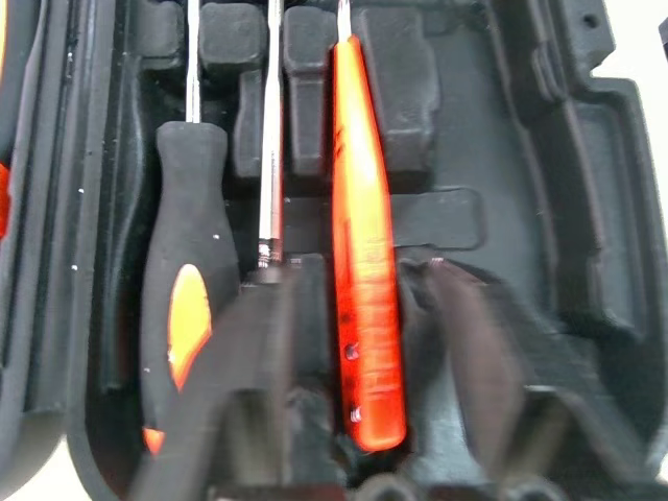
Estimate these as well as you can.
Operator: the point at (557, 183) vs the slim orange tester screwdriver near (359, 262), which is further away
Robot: point at (557, 183)
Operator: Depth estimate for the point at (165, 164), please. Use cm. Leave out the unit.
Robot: 10.3
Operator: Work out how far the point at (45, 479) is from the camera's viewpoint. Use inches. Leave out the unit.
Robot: 4.1
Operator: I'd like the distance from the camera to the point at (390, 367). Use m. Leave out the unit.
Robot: 0.094
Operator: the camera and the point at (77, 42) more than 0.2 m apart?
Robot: No
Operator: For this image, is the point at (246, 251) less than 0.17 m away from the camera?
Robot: Yes
